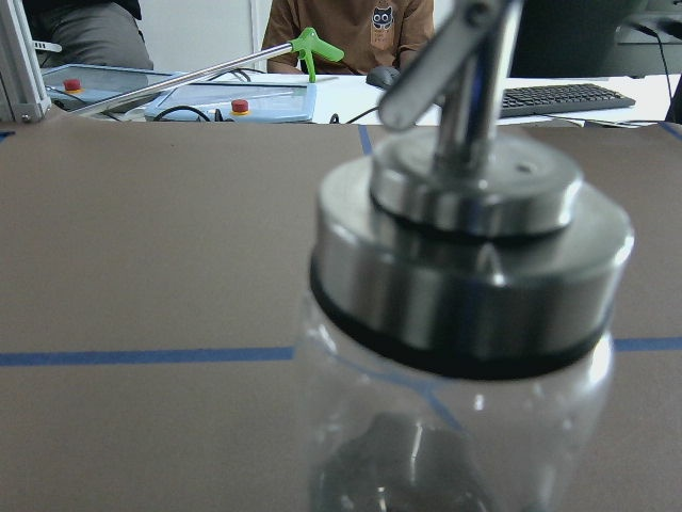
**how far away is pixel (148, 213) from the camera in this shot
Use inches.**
16.1 inches

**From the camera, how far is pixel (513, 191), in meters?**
0.270 meters

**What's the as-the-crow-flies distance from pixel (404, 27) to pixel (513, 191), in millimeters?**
1339 millimeters

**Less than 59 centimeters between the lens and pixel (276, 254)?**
Yes

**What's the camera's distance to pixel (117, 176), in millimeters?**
467 millimeters

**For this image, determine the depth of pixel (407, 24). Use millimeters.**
1438 millimeters

